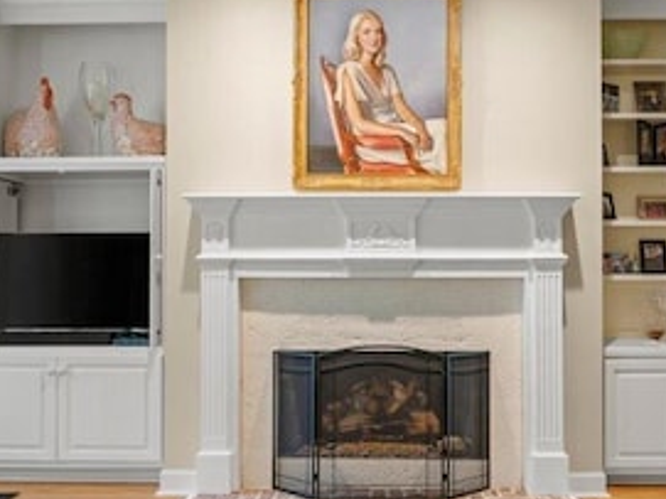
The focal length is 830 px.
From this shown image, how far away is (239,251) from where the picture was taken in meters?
4.27

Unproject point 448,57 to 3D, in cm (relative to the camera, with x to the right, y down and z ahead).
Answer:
(60, -98, 427)

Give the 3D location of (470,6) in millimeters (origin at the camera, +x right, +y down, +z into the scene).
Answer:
(717, -1256, 4312)

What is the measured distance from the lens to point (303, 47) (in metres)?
4.33

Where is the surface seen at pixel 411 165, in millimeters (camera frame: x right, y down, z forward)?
(408, -426, 4266)

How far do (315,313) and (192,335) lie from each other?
2.13ft

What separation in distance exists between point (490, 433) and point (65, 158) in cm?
280

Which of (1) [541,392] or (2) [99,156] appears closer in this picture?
(1) [541,392]

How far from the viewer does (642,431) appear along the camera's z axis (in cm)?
429

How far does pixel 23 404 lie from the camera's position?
179 inches

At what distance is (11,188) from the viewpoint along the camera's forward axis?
5.08m

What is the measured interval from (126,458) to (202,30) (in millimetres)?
2298

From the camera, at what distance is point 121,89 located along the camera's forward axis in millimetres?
5139

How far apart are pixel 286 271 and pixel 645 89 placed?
7.88 feet

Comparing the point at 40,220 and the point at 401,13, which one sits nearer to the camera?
the point at 401,13

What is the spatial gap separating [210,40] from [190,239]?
104 cm

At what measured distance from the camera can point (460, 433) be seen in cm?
418

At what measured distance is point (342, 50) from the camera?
4.33 meters

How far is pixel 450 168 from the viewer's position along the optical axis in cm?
424

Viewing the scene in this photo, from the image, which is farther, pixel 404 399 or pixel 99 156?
pixel 99 156

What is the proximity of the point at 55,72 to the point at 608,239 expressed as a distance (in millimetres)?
3465
